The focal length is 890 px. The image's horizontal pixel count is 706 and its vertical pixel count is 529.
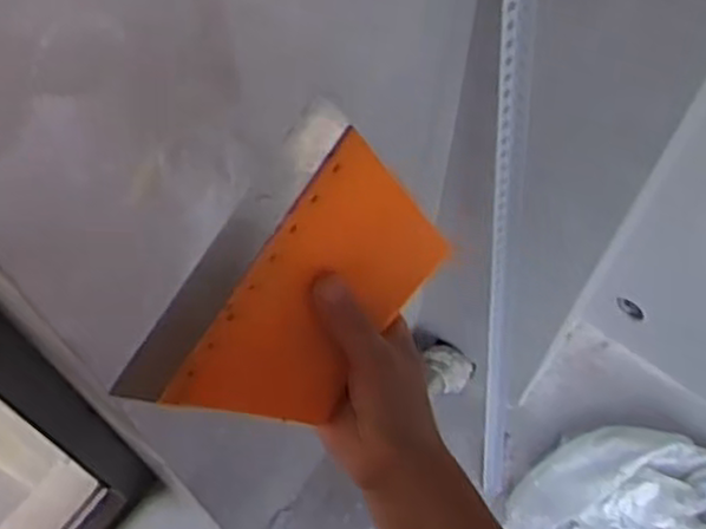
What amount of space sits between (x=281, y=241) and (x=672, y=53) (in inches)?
17.53

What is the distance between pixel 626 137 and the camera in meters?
0.846

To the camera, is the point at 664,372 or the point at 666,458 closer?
the point at 666,458

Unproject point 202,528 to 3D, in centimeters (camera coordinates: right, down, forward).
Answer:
(-19.5, 34.2, 115.2)

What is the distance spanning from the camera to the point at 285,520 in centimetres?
147.4

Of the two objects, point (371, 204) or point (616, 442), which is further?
point (616, 442)

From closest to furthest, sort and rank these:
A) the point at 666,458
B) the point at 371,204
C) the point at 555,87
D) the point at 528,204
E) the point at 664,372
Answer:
the point at 371,204, the point at 555,87, the point at 528,204, the point at 666,458, the point at 664,372

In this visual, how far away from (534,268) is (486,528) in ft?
1.889

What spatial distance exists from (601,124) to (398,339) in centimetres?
46.2

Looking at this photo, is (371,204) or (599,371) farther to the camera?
(599,371)

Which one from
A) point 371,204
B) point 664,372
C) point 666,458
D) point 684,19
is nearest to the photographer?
point 371,204

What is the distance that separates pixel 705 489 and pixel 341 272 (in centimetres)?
122.5

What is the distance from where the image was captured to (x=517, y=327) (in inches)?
43.82

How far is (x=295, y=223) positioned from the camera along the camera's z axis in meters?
0.434

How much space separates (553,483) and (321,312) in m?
1.088

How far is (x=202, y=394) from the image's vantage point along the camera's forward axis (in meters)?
0.450

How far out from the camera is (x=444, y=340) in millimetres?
1516

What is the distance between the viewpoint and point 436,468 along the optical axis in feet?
1.615

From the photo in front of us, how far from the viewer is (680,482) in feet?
4.713

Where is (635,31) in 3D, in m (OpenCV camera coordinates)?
(0.236, -0.195, 0.744)

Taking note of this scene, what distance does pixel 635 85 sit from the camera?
787mm

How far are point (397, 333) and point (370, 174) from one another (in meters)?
0.094

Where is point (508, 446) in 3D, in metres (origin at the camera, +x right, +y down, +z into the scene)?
(0.254, 0.299, 1.451)
